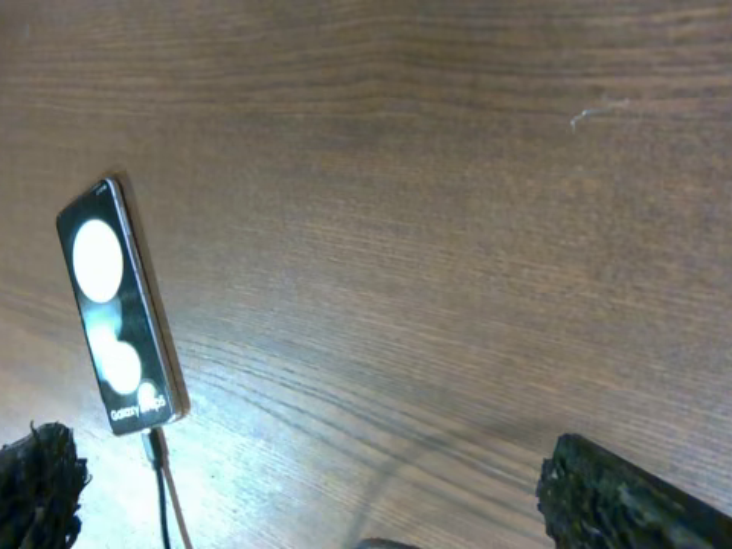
1. Give the depth of the phone relative to the camera. Measure in centimeters. It may not be in the frame, in which case answer 'None'.
I'd say 31.0 cm.
2. Calculate the distance from pixel column 293, row 403 to pixel column 476, row 398. Measure in centimeters.
Just about 9.7 cm.
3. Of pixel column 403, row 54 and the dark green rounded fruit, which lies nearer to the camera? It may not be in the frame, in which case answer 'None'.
None
